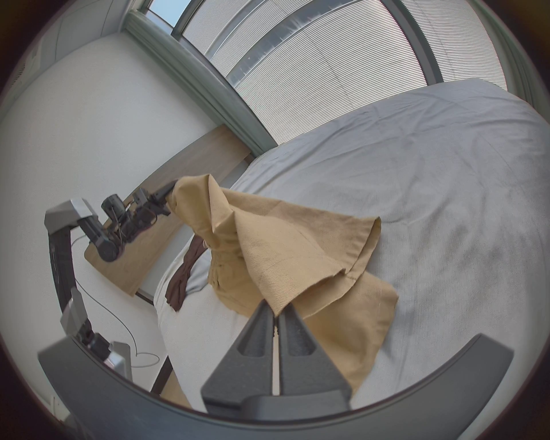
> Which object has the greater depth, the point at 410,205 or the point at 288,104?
It would be the point at 288,104.
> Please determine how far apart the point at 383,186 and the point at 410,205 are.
I get 7.5 centimetres.
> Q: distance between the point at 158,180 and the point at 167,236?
That's roughly 37.7 centimetres.
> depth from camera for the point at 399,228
It's 18.1 centimetres away.
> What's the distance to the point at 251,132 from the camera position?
119.3 centimetres.
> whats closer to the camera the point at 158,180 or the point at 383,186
Should be the point at 383,186.
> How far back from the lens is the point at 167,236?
Close to 80.4 centimetres.
